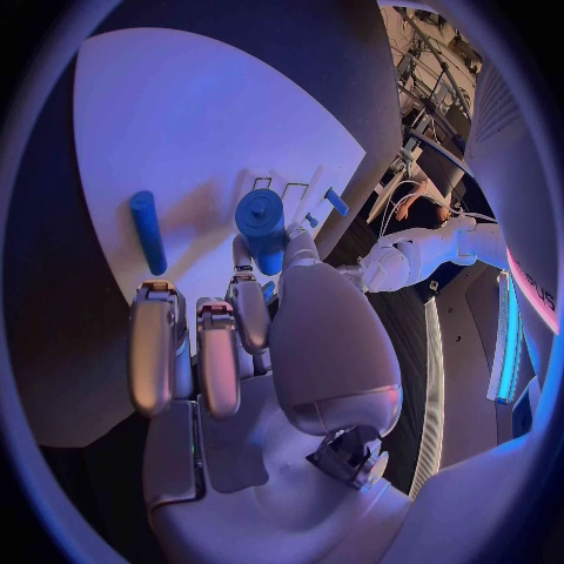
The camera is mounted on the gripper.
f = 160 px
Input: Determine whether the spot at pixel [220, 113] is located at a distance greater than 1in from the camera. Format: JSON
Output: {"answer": true}
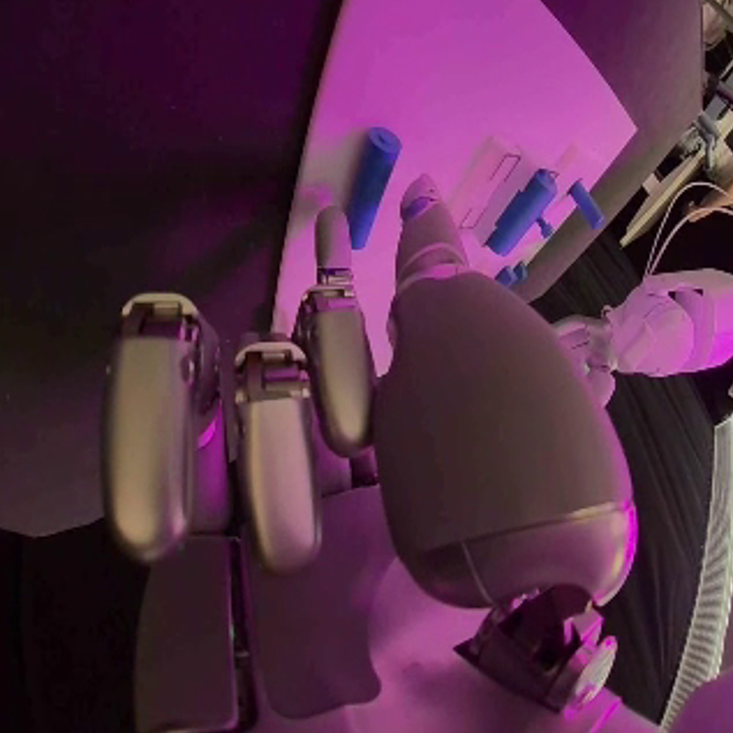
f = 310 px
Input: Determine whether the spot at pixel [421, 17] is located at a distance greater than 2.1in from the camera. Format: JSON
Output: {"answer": true}
